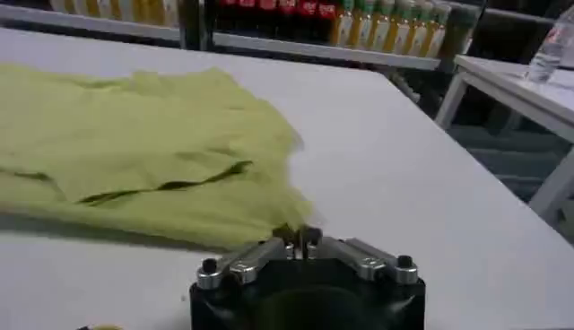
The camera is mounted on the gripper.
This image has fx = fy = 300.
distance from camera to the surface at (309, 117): 444mm
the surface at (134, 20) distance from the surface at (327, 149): 1025mm
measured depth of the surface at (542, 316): 218mm
